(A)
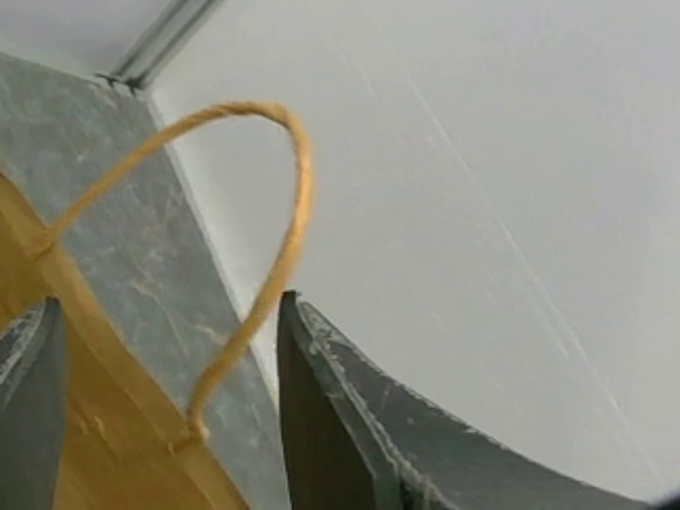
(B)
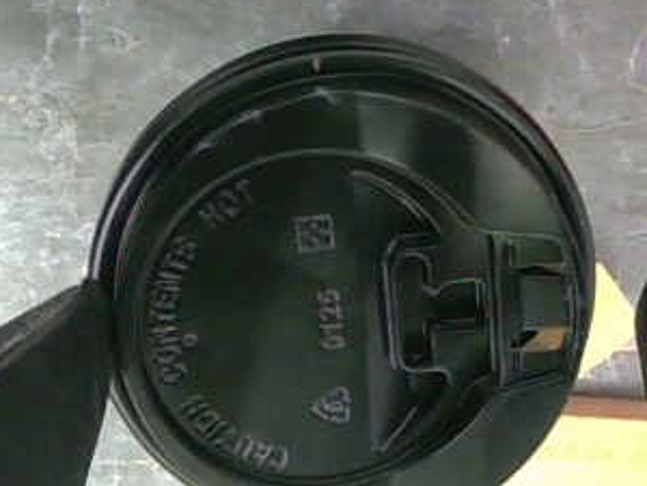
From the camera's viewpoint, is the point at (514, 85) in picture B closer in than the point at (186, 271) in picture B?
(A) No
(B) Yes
A
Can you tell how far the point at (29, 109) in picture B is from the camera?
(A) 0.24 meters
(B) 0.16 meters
A
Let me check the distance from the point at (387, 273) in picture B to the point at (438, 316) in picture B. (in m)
0.01 meters
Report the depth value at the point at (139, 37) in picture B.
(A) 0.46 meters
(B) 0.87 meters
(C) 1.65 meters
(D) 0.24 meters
D
